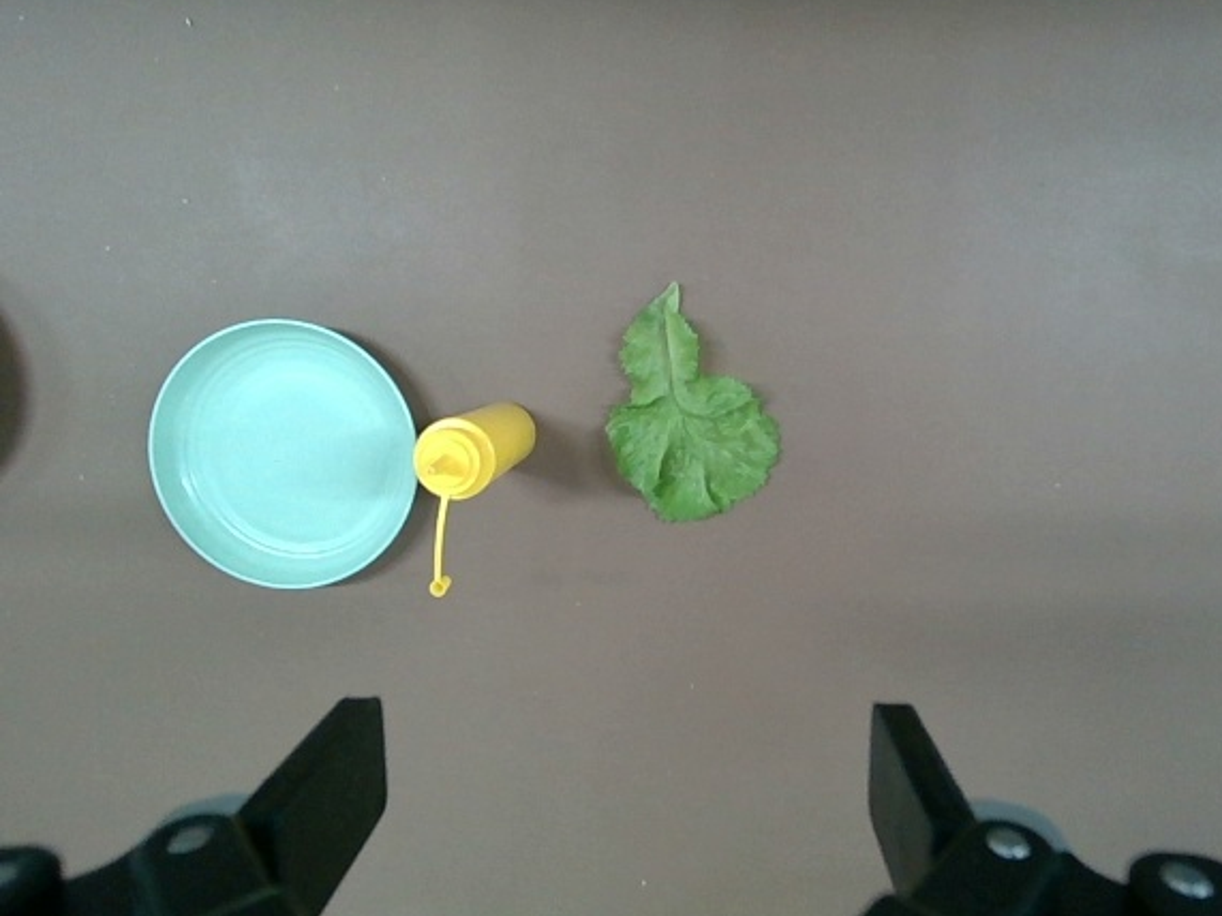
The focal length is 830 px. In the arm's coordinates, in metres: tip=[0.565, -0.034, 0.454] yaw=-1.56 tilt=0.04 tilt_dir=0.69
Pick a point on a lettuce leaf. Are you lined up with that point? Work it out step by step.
Lettuce leaf: at (692, 437)
Where the gripper would land: (685, 451)
Offset right in the picture ≈ 0.005 m
Offset up in the picture ≈ 0.010 m
Picture right, in the arm's axes = (cos(yaw), sin(yaw)) = (cos(-1.56), sin(-1.56)) = (0.011, -1.000)
Picture up, in the arm's axes = (-sin(yaw), cos(yaw)) = (1.000, 0.011)
Move = offset right × picture right + offset up × picture up = 0.005 × (0.011, -1.000) + 0.010 × (1.000, 0.011) = (0.010, -0.005) m
Goal = tip + move = (0.565, -0.034) + (0.010, -0.005) = (0.575, -0.039) m
Distance to move = √(0.010² + (-0.005)²) = 0.011 m
Lined up (within 0.02 m)? 0.011 < 0.02, so yes
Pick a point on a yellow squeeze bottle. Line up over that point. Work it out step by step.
Yellow squeeze bottle: at (463, 450)
Where the gripper would land: (685, 451)
Offset right in the picture ≈ -0.122 m
Offset up in the picture ≈ 0.019 m
Picture right, in the arm's axes = (cos(yaw), sin(yaw)) = (cos(-1.56), sin(-1.56)) = (0.011, -1.000)
Picture up, in the arm's axes = (-sin(yaw), cos(yaw)) = (1.000, 0.011)
Move = offset right × picture right + offset up × picture up = -0.122 × (0.011, -1.000) + 0.019 × (1.000, 0.011) = (0.018, 0.122) m
Goal = tip + move = (0.565, -0.034) + (0.018, 0.122) = (0.583, 0.088) m
Distance to move = √(0.018² + 0.122²) = 0.123 m
Lined up before the move (within 0.02 m)? 0.123 ≥ 0.02, so no
